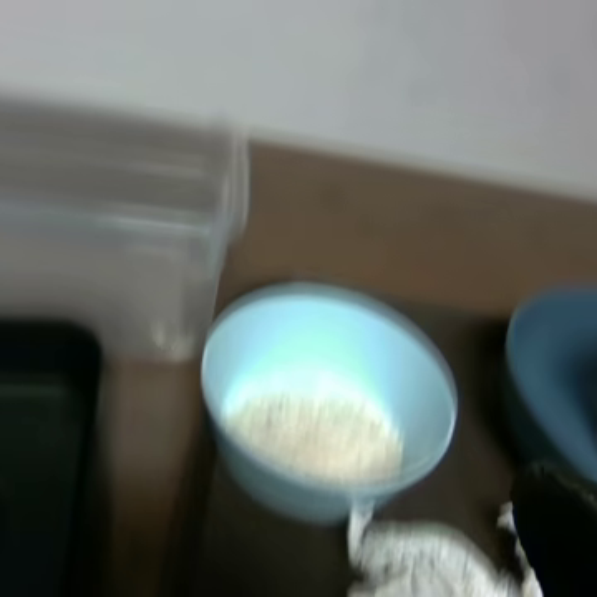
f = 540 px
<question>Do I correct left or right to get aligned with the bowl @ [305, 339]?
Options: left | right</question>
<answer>right</answer>
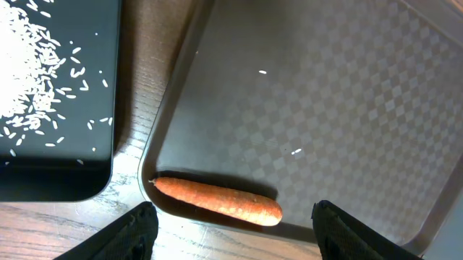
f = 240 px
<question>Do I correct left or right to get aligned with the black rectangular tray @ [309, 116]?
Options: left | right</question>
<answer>right</answer>
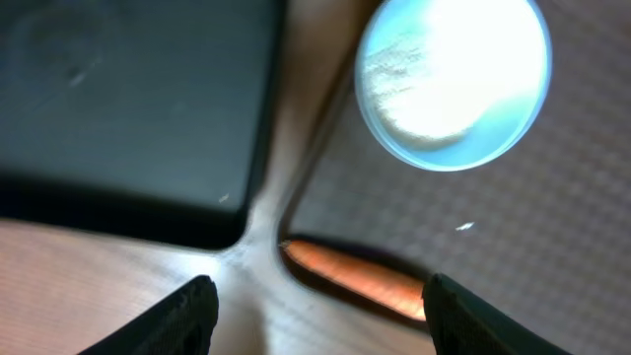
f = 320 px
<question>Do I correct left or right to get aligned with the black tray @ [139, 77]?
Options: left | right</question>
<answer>left</answer>
